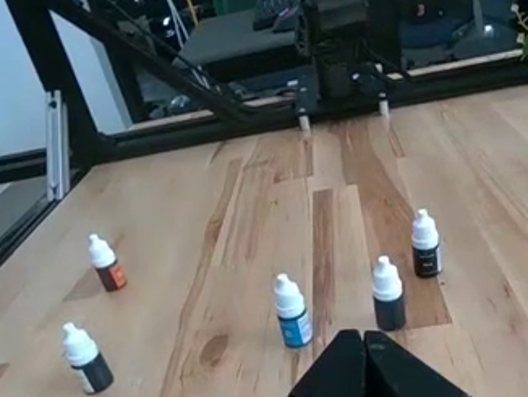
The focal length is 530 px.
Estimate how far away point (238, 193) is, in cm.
56.6
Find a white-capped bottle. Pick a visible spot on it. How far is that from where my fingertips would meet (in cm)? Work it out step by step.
Where the fingertips would meet: pixel (358, 351), depth ≈ 10.9 cm
White-capped bottle: pixel (292, 308), depth ≈ 32.3 cm
Forward = object depth - fingertip depth = 32.3 - 10.9 = 21.4 cm
Right of the fingertips ≈ -1.9 cm
Down from the fingertips ≈ 1.0 cm
Straight-line distance = √(forward² + right² + down²) = √(21.4² + (-1.9)² + 1.0²) = 21.5 cm
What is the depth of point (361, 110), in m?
0.71
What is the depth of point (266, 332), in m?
0.35
